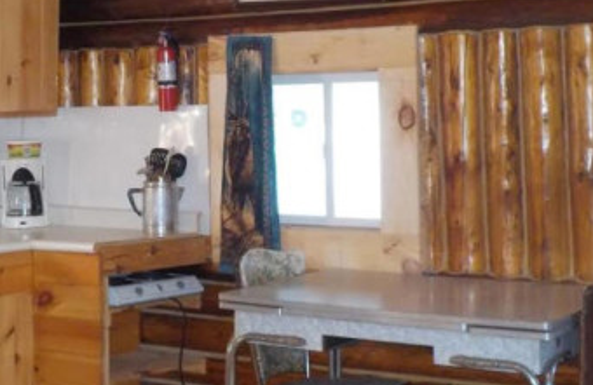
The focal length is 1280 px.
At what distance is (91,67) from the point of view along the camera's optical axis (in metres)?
5.73

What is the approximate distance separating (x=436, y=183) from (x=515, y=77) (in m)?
0.51

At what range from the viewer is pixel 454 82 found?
487 centimetres

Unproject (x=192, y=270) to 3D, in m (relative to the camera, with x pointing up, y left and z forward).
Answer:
(-0.34, 0.45, 5.55)

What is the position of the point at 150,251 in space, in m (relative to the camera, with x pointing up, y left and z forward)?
(-0.24, 0.59, 5.17)

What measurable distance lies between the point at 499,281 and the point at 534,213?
279 mm

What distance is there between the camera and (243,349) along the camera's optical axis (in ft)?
17.6

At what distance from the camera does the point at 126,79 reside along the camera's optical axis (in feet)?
18.6

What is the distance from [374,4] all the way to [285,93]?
1.94 ft

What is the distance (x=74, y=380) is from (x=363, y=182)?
1.40m

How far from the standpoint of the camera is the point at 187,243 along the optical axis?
5.39 metres

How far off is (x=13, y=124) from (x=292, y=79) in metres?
1.42

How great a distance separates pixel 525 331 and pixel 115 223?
7.78ft

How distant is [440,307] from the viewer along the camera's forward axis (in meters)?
4.15

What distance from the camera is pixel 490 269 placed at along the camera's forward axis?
483 centimetres

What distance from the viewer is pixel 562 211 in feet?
15.4

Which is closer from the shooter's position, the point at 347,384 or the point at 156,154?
the point at 347,384

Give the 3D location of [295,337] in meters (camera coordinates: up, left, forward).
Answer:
(-0.48, 0.01, 4.30)

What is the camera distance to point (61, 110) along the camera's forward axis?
5.83m
